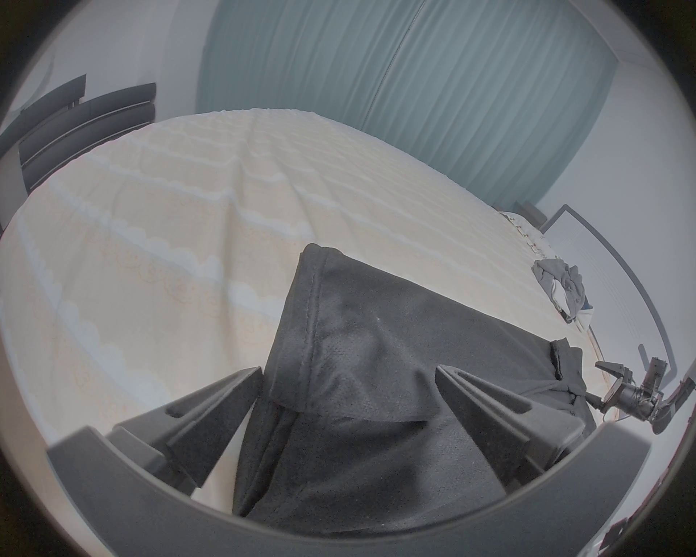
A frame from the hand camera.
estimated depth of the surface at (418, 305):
14cm
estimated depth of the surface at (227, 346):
9cm
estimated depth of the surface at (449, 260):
24cm
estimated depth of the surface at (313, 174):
25cm
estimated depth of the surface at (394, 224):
24cm
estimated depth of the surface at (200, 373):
7cm
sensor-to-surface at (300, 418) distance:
7cm
